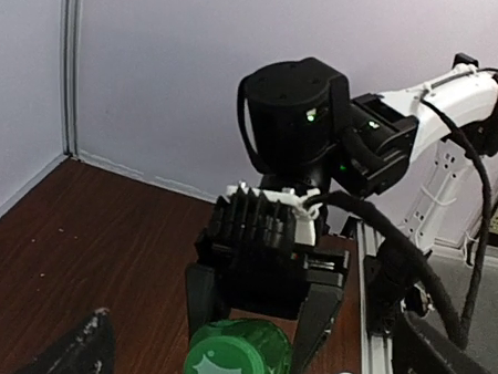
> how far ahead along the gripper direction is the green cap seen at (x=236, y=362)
approx. 0.7 in
